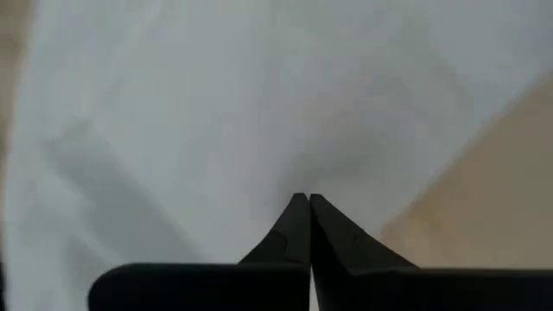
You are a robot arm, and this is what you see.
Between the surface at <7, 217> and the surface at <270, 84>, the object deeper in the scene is the surface at <7, 217>.
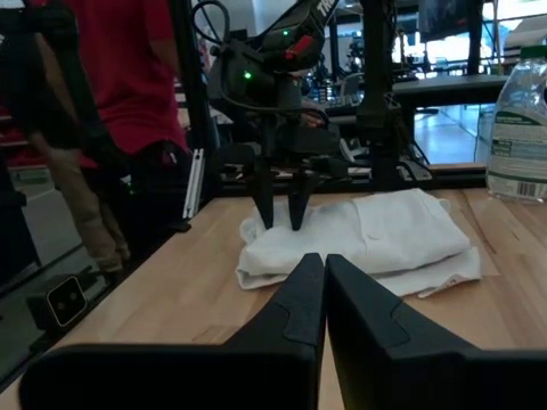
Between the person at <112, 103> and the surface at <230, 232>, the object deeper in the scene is the person at <112, 103>.
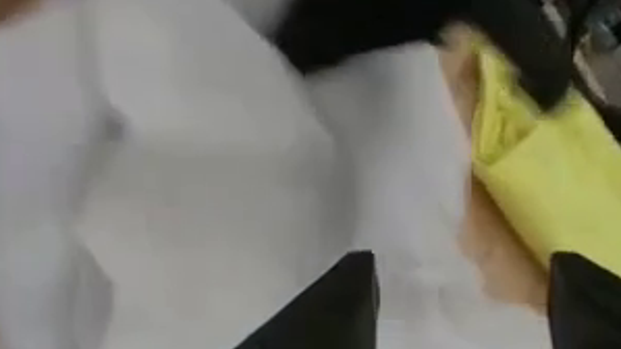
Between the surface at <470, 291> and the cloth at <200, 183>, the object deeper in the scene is the surface at <470, 291>.
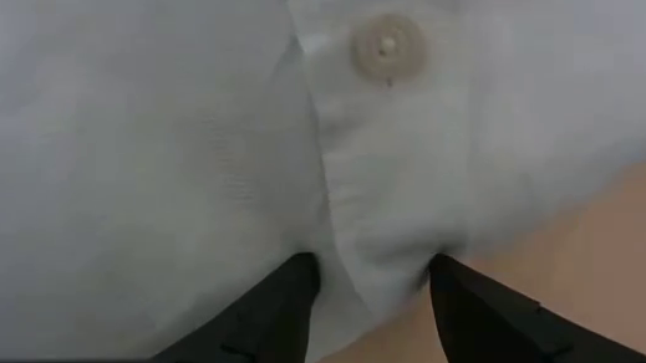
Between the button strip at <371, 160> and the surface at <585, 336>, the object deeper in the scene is the button strip at <371, 160>.
